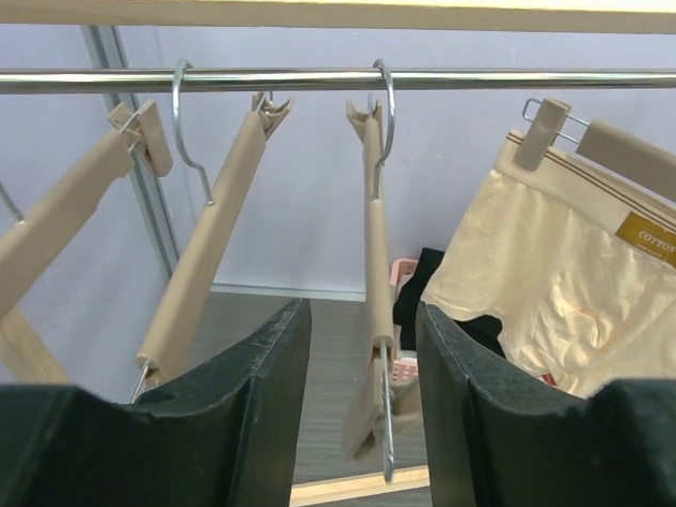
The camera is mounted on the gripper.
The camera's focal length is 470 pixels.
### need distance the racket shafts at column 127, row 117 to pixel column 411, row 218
No racket shafts in this image.

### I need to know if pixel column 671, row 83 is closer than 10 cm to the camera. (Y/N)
N.

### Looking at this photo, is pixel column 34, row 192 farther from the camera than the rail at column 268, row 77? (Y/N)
Y.

